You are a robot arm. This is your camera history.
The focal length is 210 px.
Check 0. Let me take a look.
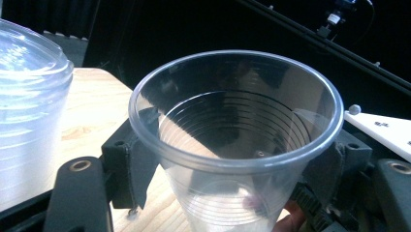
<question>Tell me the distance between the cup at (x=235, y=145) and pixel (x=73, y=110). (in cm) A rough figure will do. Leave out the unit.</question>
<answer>31</answer>
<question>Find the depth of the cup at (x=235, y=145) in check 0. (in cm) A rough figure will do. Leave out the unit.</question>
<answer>14</answer>
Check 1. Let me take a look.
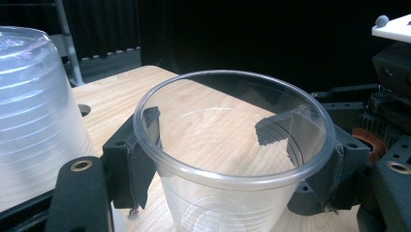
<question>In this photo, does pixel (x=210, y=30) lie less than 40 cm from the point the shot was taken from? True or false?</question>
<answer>false</answer>
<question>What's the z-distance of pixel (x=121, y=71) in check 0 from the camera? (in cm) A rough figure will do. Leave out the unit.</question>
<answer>136</answer>
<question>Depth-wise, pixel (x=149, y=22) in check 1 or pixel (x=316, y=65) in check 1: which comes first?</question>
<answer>pixel (x=316, y=65) in check 1</answer>
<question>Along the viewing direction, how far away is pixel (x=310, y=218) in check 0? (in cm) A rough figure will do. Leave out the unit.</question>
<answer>16</answer>
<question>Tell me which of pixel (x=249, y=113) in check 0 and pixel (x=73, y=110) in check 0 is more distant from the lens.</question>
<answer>pixel (x=73, y=110) in check 0</answer>
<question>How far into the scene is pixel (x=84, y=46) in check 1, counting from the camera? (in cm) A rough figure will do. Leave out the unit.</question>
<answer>198</answer>
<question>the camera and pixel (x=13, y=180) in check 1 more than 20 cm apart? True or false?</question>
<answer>false</answer>
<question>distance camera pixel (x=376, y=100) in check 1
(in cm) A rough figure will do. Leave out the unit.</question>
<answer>16</answer>
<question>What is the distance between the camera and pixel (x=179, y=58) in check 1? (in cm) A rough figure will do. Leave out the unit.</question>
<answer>136</answer>
